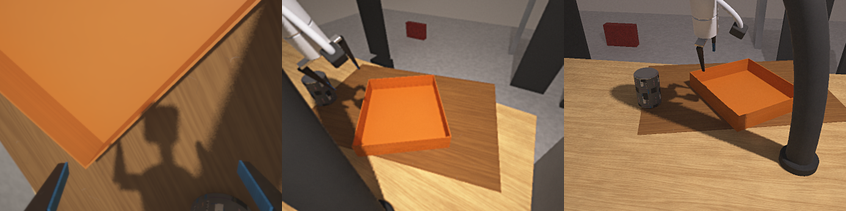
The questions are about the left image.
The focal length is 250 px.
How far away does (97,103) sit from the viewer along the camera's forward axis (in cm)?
30.4

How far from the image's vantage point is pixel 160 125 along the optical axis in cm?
29.5

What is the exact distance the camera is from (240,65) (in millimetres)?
241

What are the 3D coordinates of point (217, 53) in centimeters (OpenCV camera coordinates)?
(7.2, -4.9, 24.3)

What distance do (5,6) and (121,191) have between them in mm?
279

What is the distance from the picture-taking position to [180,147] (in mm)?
299

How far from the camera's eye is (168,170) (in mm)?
318

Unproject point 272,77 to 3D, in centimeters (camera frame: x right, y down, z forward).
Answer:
(12.1, -2.6, 23.8)

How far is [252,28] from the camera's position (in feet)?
0.740

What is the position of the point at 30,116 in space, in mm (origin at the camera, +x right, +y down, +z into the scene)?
(-124, 13, 278)

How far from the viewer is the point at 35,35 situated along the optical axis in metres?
0.290

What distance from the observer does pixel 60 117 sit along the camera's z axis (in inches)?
12.07

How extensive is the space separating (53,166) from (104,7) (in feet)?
0.813

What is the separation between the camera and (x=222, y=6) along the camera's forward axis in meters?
0.222
